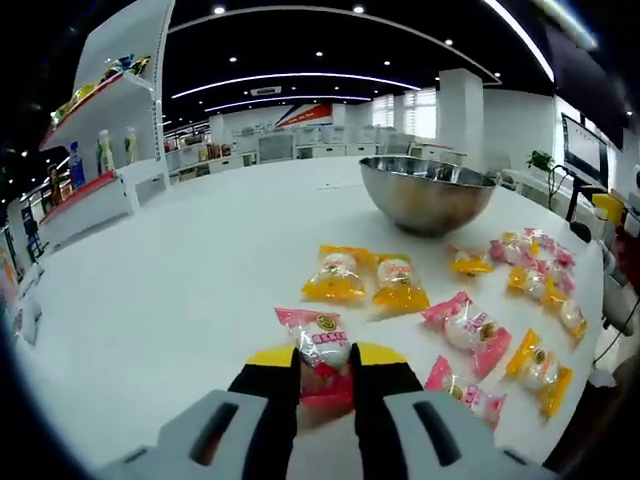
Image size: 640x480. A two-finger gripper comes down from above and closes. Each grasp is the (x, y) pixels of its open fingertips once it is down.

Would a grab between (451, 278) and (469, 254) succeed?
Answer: Yes

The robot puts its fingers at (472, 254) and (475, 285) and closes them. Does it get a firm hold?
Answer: Yes

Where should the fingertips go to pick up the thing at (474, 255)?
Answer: [[435, 258], [503, 278]]

